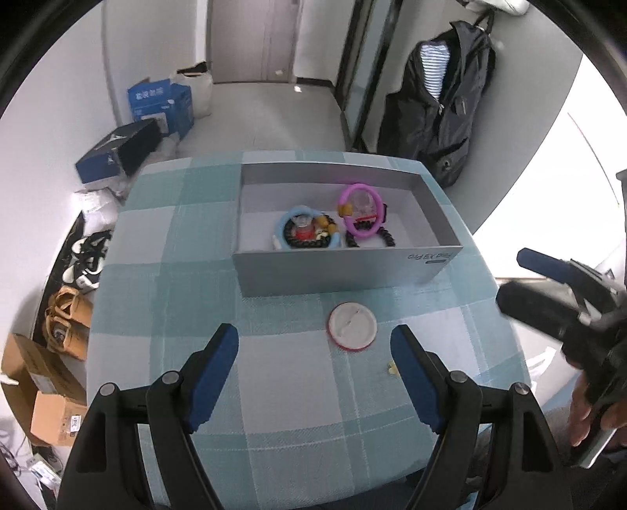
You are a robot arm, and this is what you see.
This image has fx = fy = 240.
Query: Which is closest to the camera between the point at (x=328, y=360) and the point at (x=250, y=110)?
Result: The point at (x=328, y=360) is closer.
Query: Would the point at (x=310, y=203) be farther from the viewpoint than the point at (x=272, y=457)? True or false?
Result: True.
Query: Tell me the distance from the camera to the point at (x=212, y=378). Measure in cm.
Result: It's about 7.9 cm away.
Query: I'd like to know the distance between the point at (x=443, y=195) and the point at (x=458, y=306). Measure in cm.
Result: roughly 18.5 cm
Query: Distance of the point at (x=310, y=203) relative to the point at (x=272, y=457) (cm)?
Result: Straight line: 22.8 cm.
